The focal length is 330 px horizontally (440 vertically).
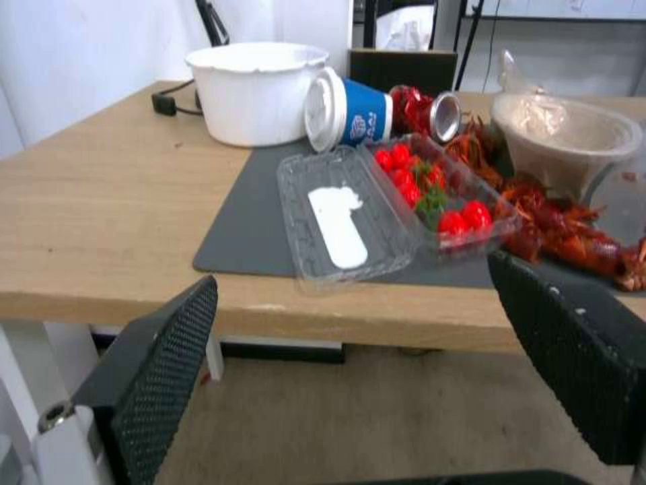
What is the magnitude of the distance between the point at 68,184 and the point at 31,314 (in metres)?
0.185

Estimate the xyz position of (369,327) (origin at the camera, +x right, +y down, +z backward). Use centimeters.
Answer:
(3.3, 4.2, -24.4)

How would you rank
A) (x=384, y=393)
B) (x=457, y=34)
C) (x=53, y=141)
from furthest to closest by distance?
1. (x=457, y=34)
2. (x=384, y=393)
3. (x=53, y=141)

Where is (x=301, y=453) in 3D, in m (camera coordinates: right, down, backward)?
(-0.068, 0.440, -0.946)

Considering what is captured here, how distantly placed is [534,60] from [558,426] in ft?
8.120

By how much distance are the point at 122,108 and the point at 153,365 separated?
0.705 m

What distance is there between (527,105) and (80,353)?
4.410ft

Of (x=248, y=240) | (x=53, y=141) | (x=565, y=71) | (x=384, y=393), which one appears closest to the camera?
(x=248, y=240)

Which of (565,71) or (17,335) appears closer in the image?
(17,335)

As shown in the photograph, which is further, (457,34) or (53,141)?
(457,34)

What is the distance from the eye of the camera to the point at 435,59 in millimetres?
670

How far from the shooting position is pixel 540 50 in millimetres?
2609

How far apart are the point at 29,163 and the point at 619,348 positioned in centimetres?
60.6

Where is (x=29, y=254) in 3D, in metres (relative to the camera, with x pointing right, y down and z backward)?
(-0.267, 0.001, -0.289)

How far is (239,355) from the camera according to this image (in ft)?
3.857

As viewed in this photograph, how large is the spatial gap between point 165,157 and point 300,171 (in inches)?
8.13

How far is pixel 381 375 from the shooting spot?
1.145 meters

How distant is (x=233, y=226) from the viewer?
328 millimetres

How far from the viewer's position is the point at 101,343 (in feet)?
3.875

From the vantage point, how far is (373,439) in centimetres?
98.1

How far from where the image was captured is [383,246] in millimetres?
289

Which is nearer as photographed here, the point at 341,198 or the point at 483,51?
the point at 341,198

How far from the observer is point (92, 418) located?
0.066 metres
